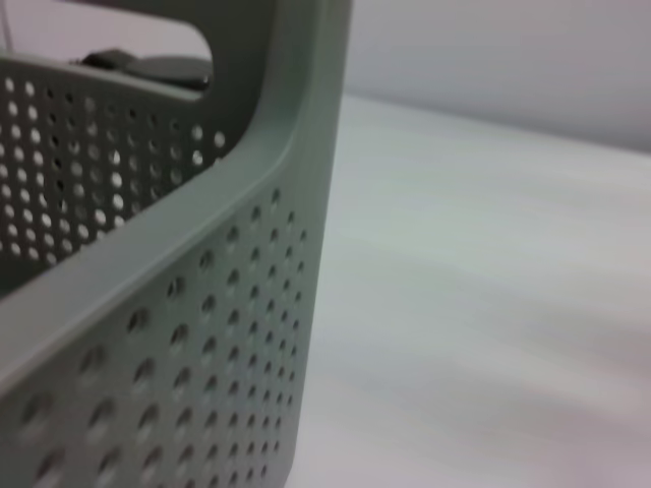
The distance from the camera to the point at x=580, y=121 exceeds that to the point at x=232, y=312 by 50 centimeters.
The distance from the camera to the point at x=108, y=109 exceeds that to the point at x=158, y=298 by 14 centimeters.
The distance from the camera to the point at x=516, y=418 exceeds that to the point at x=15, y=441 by 21 centimeters.
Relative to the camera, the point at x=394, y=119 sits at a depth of 63 centimeters.
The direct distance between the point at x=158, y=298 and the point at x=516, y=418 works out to 23 centimeters.
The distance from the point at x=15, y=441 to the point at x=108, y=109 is 19 centimeters.
